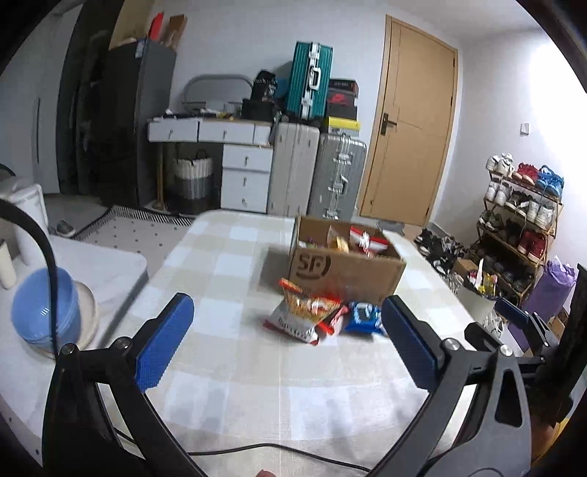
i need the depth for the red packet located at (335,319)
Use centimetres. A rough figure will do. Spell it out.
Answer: Thirty-five centimetres.
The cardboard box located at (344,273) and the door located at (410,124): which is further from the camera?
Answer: The door.
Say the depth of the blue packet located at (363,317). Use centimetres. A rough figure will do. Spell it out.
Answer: Thirty-five centimetres.
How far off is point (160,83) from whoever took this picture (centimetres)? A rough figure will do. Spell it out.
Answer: One hundred forty-one centimetres.
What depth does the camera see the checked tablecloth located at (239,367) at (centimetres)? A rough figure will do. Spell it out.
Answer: Twenty-six centimetres.
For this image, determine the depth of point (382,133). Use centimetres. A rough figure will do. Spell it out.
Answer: One hundred eighty-seven centimetres.
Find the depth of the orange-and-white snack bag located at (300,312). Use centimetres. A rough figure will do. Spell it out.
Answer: Thirty-one centimetres.
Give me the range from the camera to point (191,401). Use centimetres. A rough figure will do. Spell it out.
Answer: Twenty centimetres.
